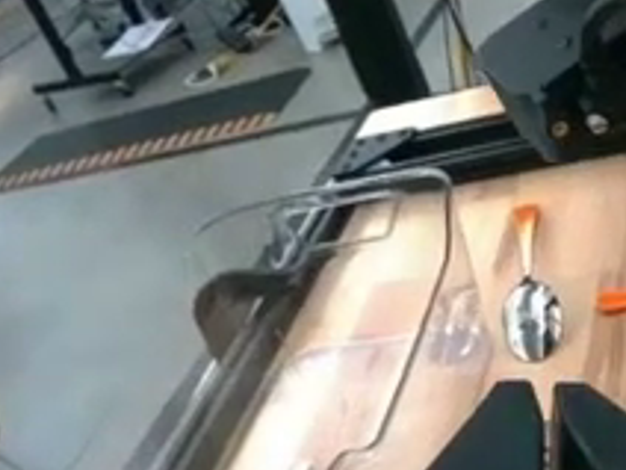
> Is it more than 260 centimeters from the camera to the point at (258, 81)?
Yes.
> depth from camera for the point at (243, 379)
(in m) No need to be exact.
Roughly 0.61 meters.
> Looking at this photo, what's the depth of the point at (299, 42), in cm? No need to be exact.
429 centimeters, roughly.
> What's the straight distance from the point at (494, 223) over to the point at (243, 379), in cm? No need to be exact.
About 20 centimeters.
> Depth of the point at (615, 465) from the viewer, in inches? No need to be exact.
That's 3 inches.
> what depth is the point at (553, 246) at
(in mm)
It's roughly 614 millimeters from the lens.
